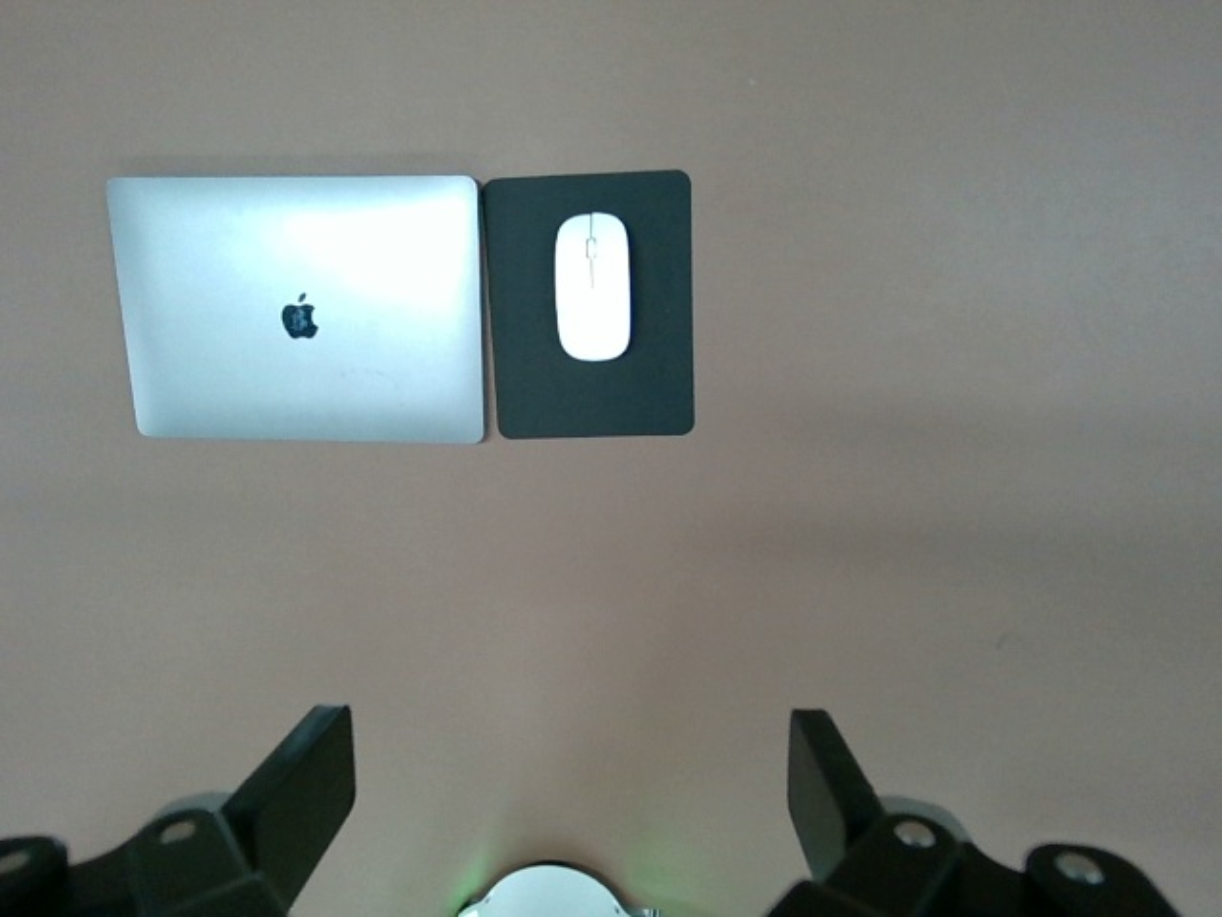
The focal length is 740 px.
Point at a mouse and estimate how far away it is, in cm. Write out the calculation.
Pixel: (592, 239)
Endpoints: (589, 212), (596, 359)
Span in the image = √((596 - 589)² + (359 - 212)²) = 147 px
Physical span ≈ 11.4 cm
Depth = focal length · physical span / span in the image = 740 · 11.4 / 147 = 57.4 cm
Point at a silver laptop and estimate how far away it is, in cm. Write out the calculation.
Pixel: (298, 306)
Endpoints: (124, 311), (481, 308)
Span in the image = √((481 - 124)² + (311 - 308)²) = 357 px
Physical span ≈ 30.5 cm
Depth = focal length · physical span / span in the image = 740 · 30.5 / 357 = 63.2 cm
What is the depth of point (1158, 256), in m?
0.568
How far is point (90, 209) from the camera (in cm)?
60.1
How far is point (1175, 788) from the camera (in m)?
0.665
